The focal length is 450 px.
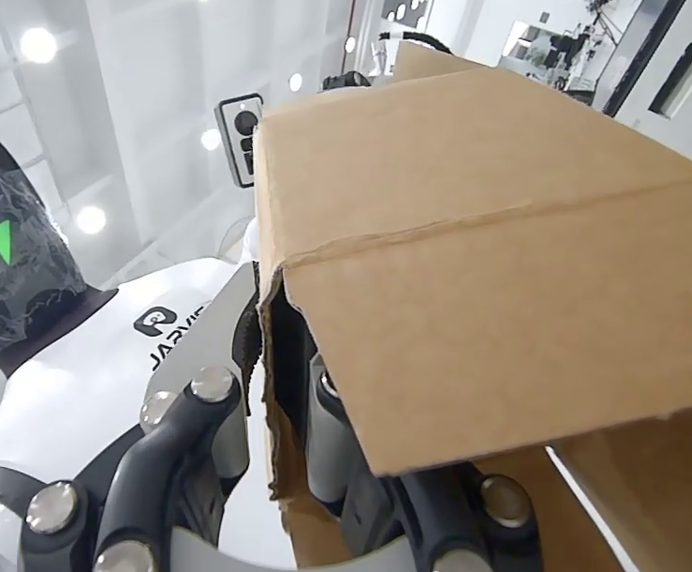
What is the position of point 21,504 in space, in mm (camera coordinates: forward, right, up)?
(293, -230, -155)

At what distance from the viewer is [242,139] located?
324mm

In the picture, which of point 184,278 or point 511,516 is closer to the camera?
point 511,516

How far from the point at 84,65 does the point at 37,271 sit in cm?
330.5

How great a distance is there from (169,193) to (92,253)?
35.96 inches

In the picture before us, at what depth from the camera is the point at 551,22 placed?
6204 millimetres

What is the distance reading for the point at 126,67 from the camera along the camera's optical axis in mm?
3216

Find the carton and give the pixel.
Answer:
[519, 281]

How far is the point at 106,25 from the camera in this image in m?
2.95

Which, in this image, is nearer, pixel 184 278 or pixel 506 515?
pixel 506 515

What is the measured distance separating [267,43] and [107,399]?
5.09m

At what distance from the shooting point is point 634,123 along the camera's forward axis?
79.6 centimetres

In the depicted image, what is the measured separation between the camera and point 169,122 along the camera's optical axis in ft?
12.47

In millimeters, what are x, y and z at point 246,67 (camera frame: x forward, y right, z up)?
(4457, -1057, 2211)

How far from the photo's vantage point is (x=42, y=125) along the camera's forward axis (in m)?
2.83

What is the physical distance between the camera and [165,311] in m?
0.37
